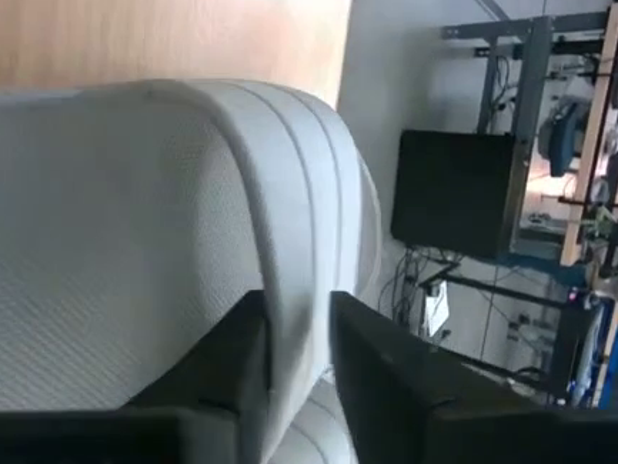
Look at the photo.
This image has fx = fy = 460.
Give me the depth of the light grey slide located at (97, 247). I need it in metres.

Looks like 0.11 metres.

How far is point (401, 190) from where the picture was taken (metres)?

2.57 metres.

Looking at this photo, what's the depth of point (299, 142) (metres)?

Point (299, 142) sits about 0.11 metres away.

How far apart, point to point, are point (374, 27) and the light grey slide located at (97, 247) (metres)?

2.27 metres

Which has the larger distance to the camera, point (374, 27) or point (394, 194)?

Point (394, 194) is the farther one.

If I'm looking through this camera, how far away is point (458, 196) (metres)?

About 2.44 metres from the camera.

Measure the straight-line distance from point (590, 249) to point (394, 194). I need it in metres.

Looks like 1.15 metres.

